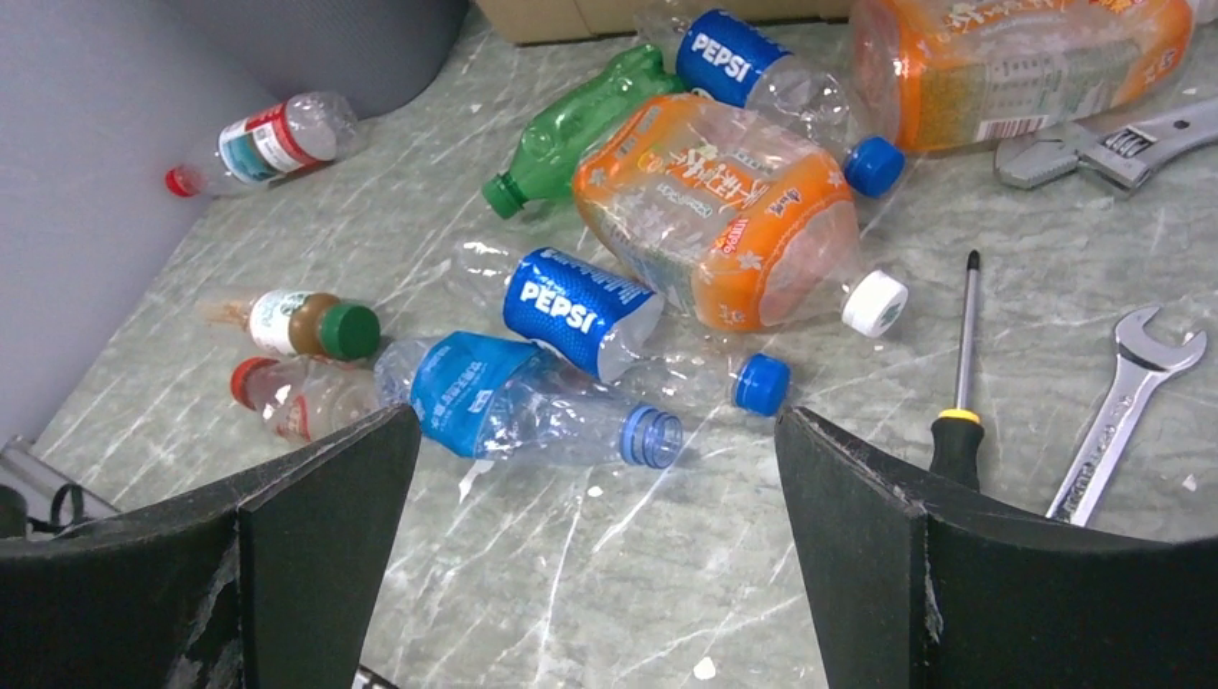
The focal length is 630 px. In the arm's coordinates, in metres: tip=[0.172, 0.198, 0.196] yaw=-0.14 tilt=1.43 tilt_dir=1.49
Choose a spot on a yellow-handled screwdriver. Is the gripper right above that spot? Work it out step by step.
Yellow-handled screwdriver: at (957, 431)
Where the gripper would land: (764, 568)
Offset right in the picture ≈ 0.095 m
Offset up in the picture ≈ 0.048 m
Picture right, in the arm's axes = (cos(yaw), sin(yaw)) = (cos(-0.14), sin(-0.14)) = (0.990, -0.140)
Picture up, in the arm's axes = (-sin(yaw), cos(yaw)) = (0.140, 0.990)
Move = offset right × picture right + offset up × picture up = 0.095 × (0.990, -0.140) + 0.048 × (0.140, 0.990) = (0.101, 0.034) m
Goal = tip + move = (0.172, 0.198) + (0.101, 0.034) = (0.273, 0.232) m
Distance to move = √(0.101² + 0.034²) = 0.107 m
Lined up (within 0.02 m)? 0.107 ≥ 0.02, so no
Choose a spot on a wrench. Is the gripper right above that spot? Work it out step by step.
Wrench: at (1152, 362)
Where the gripper would land: (764, 568)
Offset right in the picture ≈ 0.181 m
Offset up in the picture ≈ 0.071 m
Picture right, in the arm's axes = (cos(yaw), sin(yaw)) = (cos(-0.14), sin(-0.14)) = (0.990, -0.140)
Picture up, in the arm's axes = (-sin(yaw), cos(yaw)) = (0.140, 0.990)
Move = offset right × picture right + offset up × picture up = 0.181 × (0.990, -0.140) + 0.071 × (0.140, 0.990) = (0.189, 0.045) m
Goal = tip + move = (0.172, 0.198) + (0.189, 0.045) = (0.361, 0.243) m
Distance to move = √(0.189² + 0.045²) = 0.194 m
Lined up (within 0.02 m)? 0.194 ≥ 0.02, so no
